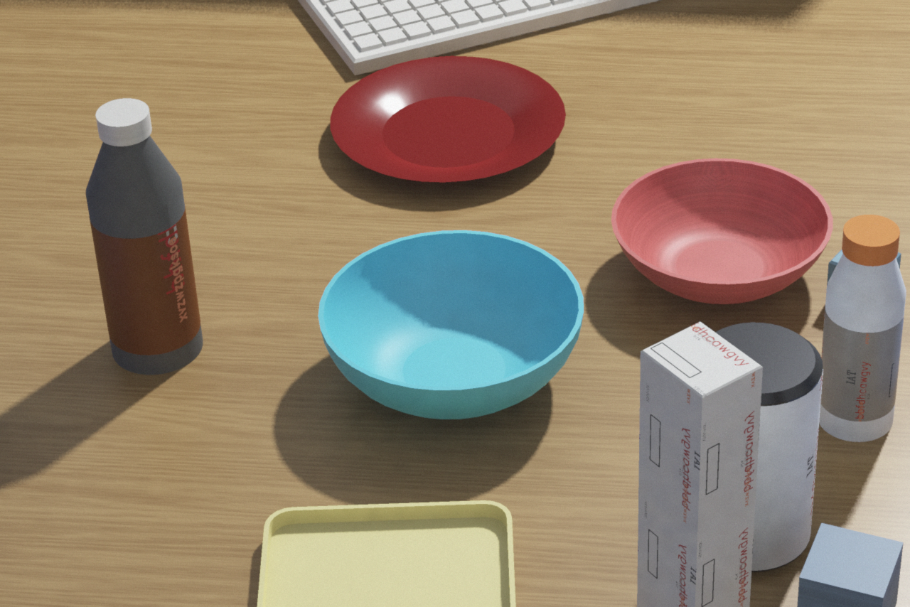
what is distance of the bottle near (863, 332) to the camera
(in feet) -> Roughly 4.0 feet
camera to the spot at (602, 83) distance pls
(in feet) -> Roughly 5.2 feet
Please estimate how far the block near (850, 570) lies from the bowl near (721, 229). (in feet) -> Roughly 1.2 feet
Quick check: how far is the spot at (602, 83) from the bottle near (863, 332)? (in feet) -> Roughly 1.4 feet
